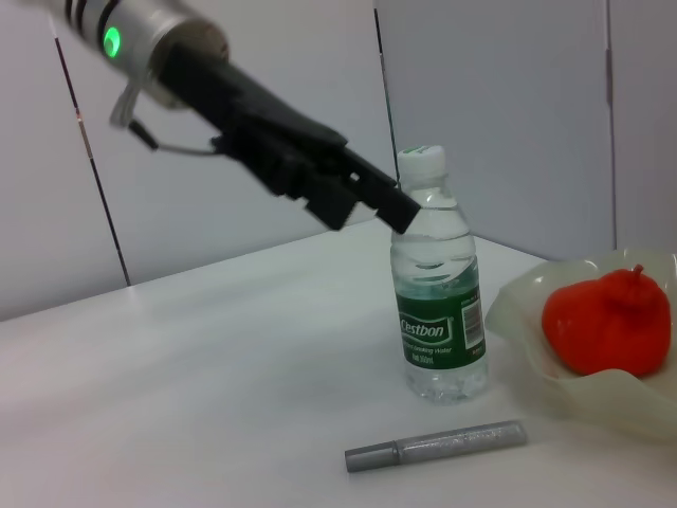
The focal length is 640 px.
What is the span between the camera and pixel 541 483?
1.202 ft

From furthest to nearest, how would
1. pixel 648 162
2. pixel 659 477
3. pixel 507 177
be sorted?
pixel 507 177
pixel 648 162
pixel 659 477

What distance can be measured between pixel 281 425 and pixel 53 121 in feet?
1.692

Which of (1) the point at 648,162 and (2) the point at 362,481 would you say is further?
(1) the point at 648,162

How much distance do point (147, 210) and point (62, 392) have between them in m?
0.322

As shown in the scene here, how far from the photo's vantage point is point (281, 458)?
427mm

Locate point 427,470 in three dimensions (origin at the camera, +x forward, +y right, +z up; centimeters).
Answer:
(39.2, 5.0, -13.1)

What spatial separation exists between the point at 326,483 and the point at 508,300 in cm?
19.3

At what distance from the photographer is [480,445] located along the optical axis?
0.405m

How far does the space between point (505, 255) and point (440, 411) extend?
31.6 cm

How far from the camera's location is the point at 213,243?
2.897 ft

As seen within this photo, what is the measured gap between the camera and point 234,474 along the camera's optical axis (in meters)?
0.420

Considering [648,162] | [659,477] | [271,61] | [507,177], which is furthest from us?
[271,61]

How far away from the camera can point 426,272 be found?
43.0cm

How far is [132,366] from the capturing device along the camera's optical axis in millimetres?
603

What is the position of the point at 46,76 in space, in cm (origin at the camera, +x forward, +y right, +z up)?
(75.5, -34.9, 20.8)

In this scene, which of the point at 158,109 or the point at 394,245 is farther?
the point at 158,109

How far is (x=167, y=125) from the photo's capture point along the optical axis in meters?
0.819

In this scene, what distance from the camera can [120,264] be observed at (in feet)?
2.777

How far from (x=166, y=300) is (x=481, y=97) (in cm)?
43.2

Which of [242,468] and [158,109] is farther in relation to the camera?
[158,109]

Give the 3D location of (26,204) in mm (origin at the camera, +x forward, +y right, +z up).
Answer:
(787, -388, 61)

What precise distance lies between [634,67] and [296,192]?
32.7 cm
